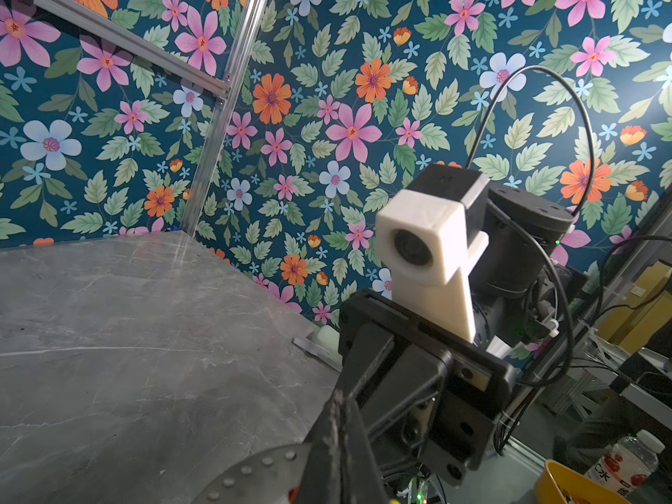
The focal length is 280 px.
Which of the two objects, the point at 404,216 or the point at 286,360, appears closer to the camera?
the point at 404,216

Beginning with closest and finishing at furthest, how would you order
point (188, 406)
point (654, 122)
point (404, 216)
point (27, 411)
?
1. point (404, 216)
2. point (27, 411)
3. point (188, 406)
4. point (654, 122)

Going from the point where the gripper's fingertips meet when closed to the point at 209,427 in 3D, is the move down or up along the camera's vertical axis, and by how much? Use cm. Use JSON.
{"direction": "down", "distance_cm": 18.5}

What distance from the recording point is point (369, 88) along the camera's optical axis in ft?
2.23

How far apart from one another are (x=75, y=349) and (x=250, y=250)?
1.577ft

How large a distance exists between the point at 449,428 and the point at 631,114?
0.71m

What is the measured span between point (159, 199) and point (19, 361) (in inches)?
19.39

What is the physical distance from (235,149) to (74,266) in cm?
46.0

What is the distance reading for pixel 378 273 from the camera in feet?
2.45

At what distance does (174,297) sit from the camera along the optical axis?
0.60 meters

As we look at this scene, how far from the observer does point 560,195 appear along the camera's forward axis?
1.916ft

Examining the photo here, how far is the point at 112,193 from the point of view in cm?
66.4

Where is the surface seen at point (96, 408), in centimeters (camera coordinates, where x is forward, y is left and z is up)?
(36.6, 30.6, -18.8)

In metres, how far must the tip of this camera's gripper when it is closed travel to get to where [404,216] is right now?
0.07

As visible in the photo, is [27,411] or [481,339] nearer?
[481,339]

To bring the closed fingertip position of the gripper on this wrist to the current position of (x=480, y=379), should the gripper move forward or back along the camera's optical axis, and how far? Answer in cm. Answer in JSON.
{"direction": "forward", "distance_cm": 4.6}

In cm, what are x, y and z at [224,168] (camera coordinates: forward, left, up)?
(84.9, 33.1, 23.2)

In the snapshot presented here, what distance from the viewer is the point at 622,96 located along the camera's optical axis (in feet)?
1.72

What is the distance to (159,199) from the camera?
30.63 inches

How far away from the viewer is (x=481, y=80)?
0.60m

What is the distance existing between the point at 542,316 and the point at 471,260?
0.471ft

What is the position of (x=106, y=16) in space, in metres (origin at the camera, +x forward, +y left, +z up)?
(0.507, 0.401, 0.388)

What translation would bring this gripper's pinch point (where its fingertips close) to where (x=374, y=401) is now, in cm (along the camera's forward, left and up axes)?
(3.4, -1.6, -1.2)

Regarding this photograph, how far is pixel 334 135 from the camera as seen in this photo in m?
0.73

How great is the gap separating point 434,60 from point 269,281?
2.235ft

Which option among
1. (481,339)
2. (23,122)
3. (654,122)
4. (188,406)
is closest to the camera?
(481,339)
